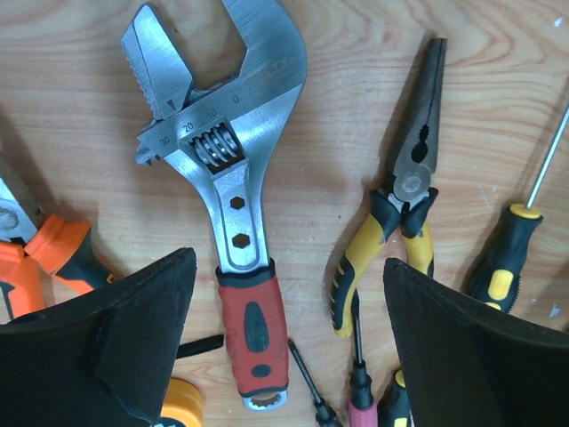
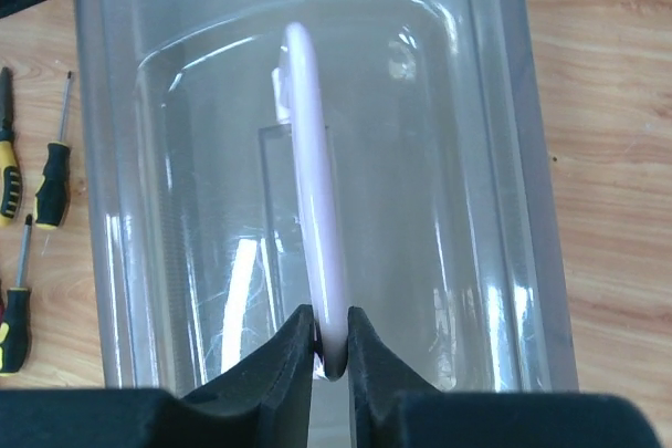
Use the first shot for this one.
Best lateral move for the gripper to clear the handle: left.
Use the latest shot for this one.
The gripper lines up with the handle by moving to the left.
